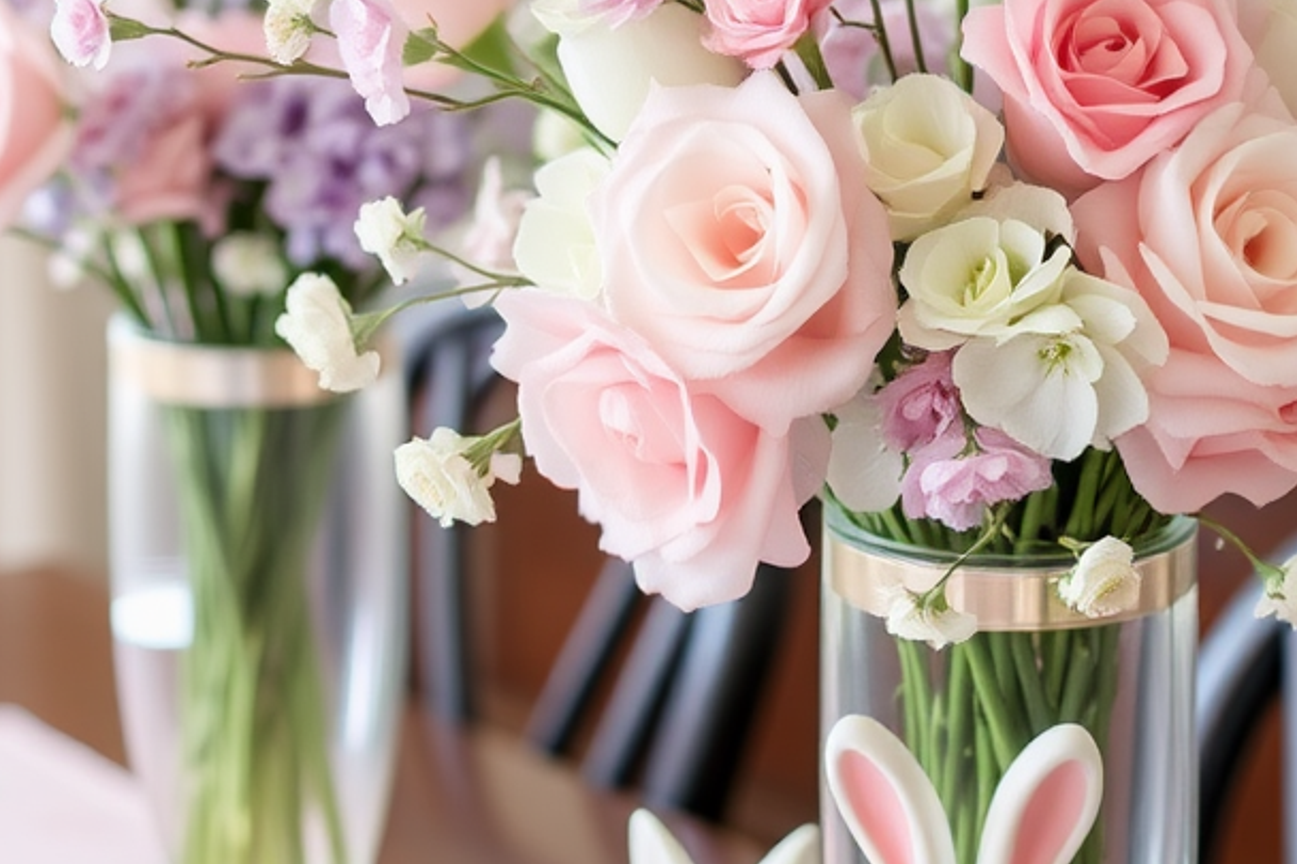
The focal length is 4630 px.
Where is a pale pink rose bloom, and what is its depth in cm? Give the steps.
Position in the image: (1251, 301)
Edges: (1242, 498), (1261, 86)
Size in pixels = √((1261 - 1242)² + (498 - 86)²) = 412 px
True size ≈ 8.4 cm
Distance from the camera = focal length × true size / size in pixels = 4630 × 8.4 / 412 = 94.4 cm
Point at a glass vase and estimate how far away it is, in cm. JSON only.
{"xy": [261, 724], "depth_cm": 122.4}
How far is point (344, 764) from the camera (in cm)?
123.2
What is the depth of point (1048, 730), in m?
0.98
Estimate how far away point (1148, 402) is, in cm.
93.6
